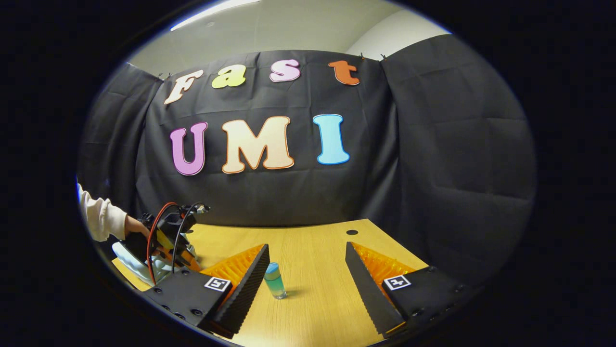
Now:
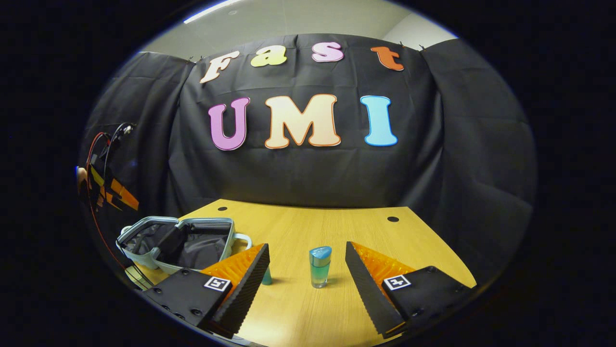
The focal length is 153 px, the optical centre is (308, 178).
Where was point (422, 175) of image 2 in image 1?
[379, 187]
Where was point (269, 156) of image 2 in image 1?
[227, 181]
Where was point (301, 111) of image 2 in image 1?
[255, 134]
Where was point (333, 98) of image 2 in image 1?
[286, 120]
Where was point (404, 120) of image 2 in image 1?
[357, 135]
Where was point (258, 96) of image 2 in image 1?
[216, 119]
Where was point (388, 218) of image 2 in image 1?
[347, 231]
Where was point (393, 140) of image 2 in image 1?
[346, 157]
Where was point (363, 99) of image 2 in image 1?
[315, 119]
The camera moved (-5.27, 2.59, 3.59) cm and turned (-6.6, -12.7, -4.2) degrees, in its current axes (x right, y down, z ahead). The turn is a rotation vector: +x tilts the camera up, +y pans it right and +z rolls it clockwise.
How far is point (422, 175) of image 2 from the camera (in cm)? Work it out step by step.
Same point in image 1: (379, 187)
Lens distortion: too large to triangulate
Depth: about 70.6 cm
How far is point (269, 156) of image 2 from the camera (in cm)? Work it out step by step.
Same point in image 1: (227, 181)
Lens distortion: too large to triangulate
Depth: about 76.0 cm
